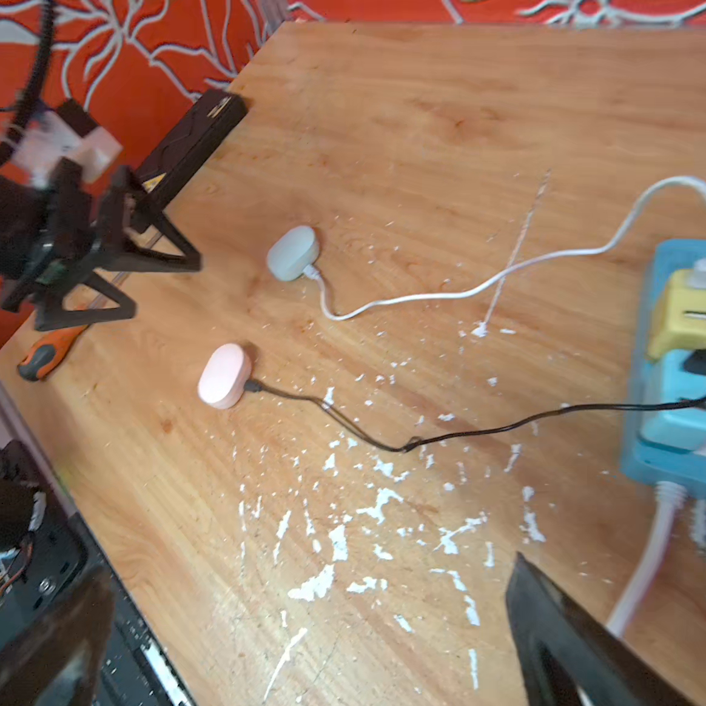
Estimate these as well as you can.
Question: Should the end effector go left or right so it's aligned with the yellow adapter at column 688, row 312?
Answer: Right

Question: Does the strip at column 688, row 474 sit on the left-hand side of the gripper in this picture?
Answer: Nope

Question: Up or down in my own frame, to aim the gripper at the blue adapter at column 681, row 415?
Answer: Down

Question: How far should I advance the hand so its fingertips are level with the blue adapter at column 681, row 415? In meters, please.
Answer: 0.119 m

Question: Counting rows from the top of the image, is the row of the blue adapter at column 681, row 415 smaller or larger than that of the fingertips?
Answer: Smaller

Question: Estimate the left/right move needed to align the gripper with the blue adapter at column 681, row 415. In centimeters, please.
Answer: 19.5 cm right

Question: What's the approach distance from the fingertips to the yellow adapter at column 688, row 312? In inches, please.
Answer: 5.9 in

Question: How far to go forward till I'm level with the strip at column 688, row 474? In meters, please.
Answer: 0.119 m

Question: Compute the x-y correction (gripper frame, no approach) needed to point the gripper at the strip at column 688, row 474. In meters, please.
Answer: 0.213 m right, 0.073 m down

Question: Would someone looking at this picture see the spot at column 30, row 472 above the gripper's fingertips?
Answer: Yep

